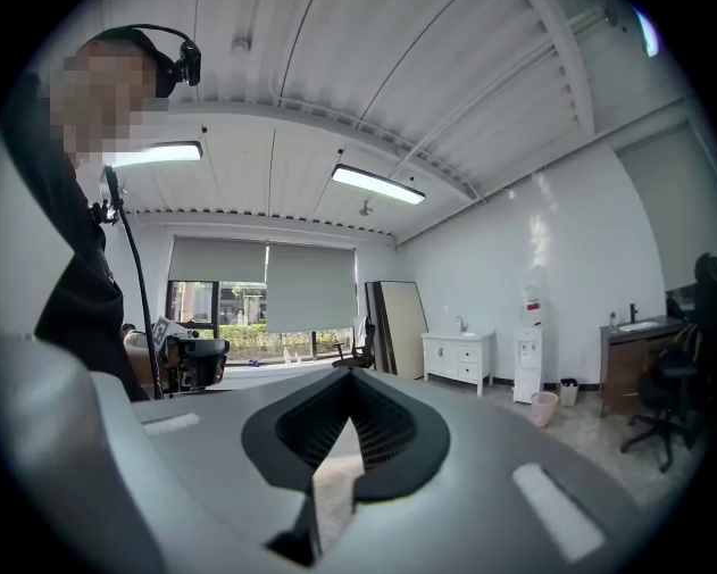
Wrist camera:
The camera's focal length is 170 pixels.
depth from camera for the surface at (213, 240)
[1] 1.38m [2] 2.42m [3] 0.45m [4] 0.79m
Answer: [2]
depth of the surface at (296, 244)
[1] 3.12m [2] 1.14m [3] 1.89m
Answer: [1]
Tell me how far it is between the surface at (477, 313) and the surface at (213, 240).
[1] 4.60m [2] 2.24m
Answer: [1]
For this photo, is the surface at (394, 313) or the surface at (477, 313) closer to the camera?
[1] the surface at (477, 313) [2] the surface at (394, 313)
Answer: [1]
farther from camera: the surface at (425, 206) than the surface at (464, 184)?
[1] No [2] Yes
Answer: [2]
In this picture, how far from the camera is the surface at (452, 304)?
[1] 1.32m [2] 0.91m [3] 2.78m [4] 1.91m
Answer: [3]
